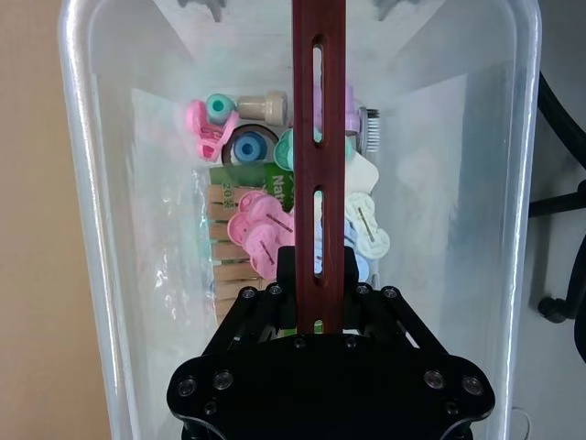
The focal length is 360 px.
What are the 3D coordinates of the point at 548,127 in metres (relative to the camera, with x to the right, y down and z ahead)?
(0.644, -0.232, 0.888)

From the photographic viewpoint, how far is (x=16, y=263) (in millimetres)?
377

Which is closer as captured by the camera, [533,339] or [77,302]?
[77,302]

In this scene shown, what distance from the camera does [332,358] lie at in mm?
117

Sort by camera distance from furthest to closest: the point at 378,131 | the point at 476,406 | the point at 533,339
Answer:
1. the point at 533,339
2. the point at 378,131
3. the point at 476,406

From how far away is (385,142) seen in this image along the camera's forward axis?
0.31m

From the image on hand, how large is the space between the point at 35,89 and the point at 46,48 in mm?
40

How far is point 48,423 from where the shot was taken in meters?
0.41

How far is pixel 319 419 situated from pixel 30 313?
1.360 ft

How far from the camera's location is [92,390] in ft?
1.34

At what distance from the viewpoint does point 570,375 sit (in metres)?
1.05

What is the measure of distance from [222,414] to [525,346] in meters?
1.18

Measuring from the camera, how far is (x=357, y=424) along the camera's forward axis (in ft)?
0.32

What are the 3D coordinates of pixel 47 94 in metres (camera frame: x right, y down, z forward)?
(-0.237, -0.122, 0.345)

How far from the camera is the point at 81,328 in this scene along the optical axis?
39.6 cm

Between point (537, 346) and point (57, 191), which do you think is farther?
point (537, 346)

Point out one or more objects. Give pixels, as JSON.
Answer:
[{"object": "bar handle", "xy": [318, 110]}]

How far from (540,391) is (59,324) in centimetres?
125.5
